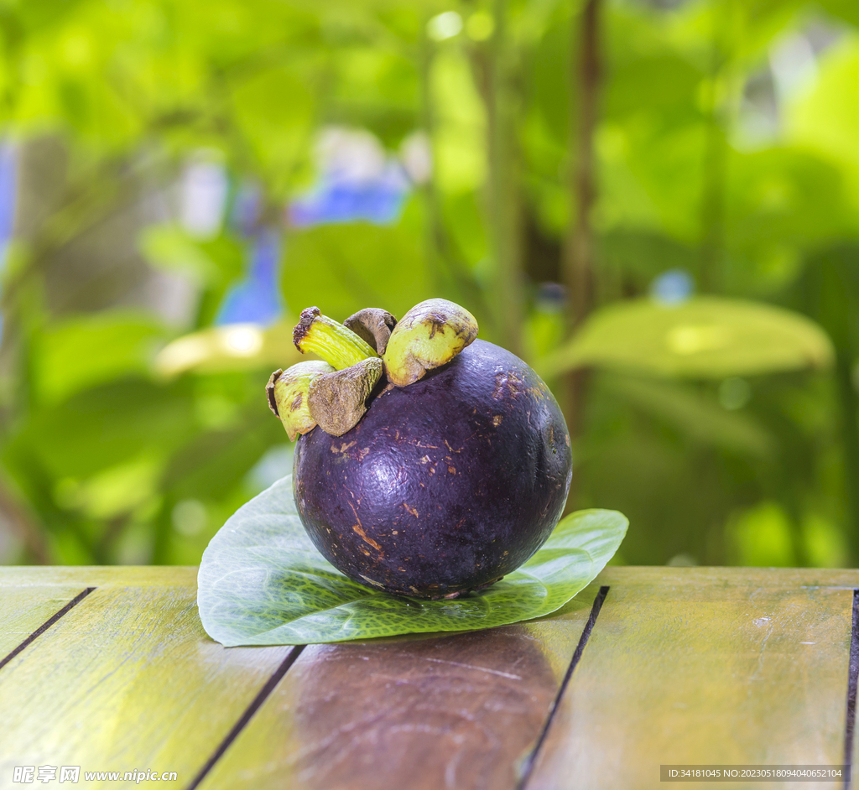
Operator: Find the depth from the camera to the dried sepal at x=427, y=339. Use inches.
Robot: 12.0
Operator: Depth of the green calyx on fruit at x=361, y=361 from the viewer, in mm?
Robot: 314
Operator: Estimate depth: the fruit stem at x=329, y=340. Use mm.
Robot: 318
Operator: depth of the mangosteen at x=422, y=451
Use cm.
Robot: 30.5
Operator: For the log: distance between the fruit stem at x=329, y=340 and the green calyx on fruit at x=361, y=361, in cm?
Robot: 1.0
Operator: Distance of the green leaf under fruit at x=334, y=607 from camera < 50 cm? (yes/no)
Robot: Yes
